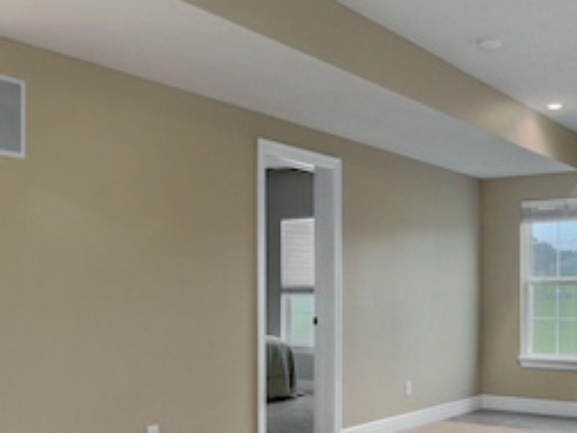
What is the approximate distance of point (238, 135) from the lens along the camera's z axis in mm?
5255

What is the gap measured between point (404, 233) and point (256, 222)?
190 cm

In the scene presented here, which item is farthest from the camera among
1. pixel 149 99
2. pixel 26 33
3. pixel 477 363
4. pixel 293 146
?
pixel 477 363

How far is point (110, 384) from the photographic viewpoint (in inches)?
170

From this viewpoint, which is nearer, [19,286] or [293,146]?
[19,286]

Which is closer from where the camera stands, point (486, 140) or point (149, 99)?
point (149, 99)

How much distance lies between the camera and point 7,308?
12.8 feet

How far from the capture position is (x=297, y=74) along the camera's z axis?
4411 mm

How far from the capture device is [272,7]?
3859 millimetres

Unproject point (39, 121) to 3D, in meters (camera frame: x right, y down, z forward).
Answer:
(-1.17, -0.44, 4.10)

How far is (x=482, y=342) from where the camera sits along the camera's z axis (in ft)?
26.0

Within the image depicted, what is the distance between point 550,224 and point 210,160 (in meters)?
3.93

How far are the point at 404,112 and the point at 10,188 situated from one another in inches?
95.3

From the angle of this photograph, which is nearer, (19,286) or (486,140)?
(19,286)

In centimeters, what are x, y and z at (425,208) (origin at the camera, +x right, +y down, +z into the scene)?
(118, -6, 716)

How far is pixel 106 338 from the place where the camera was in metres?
4.31

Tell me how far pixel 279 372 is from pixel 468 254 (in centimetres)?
223

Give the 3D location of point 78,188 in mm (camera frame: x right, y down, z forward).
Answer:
(-1036, -132, 4244)

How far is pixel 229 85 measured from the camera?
470 cm

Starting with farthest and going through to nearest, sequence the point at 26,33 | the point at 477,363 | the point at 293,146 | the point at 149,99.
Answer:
1. the point at 477,363
2. the point at 293,146
3. the point at 149,99
4. the point at 26,33

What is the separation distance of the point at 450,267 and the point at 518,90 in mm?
2122

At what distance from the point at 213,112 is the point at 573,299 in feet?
13.5

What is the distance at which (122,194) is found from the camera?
4.46m
